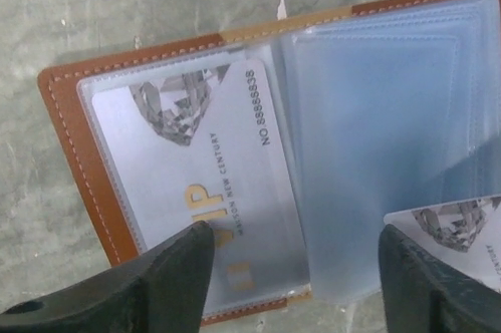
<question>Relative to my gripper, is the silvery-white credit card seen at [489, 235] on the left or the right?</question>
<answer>Right.</answer>
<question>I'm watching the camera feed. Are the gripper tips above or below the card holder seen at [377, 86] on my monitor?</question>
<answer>Below.</answer>
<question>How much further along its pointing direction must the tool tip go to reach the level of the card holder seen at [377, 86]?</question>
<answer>~3 centimeters.</answer>
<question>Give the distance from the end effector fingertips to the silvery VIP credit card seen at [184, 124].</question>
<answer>~5 centimeters.</answer>
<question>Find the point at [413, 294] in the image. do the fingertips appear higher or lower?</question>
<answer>Higher.</answer>
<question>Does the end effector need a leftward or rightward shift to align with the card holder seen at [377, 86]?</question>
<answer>Right.</answer>
